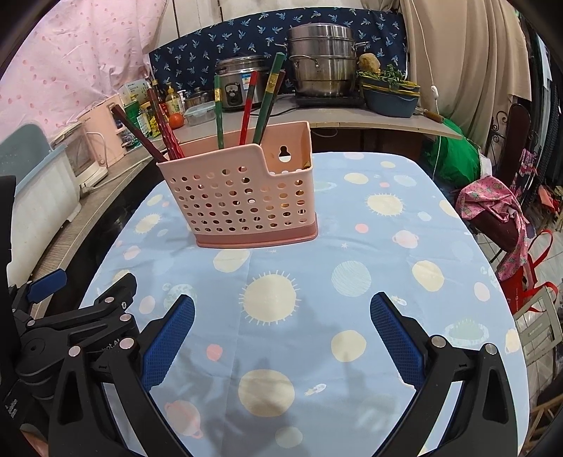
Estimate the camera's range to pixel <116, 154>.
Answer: I'd say 57.9 cm.
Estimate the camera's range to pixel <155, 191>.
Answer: I'd say 49.1 cm.
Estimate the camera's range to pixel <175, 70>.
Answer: I'd say 87.9 cm.
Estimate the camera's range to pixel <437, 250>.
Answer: I'd say 25.1 cm.
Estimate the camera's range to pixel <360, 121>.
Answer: I'd say 59.8 cm.
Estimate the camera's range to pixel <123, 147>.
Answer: I'd say 60.9 cm.
